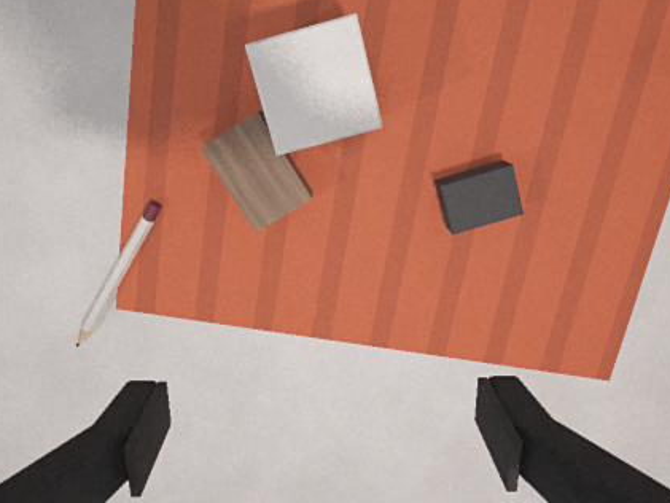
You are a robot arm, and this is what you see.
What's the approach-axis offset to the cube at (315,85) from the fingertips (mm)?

140

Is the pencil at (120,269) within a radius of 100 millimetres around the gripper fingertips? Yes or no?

No.

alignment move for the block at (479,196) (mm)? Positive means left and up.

[-93, 14]

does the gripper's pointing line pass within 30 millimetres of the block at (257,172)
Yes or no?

No.

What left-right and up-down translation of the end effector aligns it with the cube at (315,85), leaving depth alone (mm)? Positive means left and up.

[2, 77]

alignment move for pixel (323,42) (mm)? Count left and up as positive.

[-2, 97]

